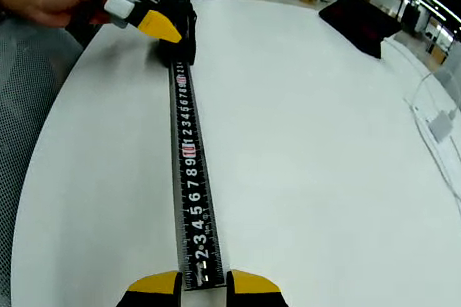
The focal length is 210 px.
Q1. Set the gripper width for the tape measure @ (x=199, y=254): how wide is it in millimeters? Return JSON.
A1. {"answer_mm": 27}

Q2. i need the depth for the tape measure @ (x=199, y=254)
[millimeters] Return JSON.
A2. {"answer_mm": 123}

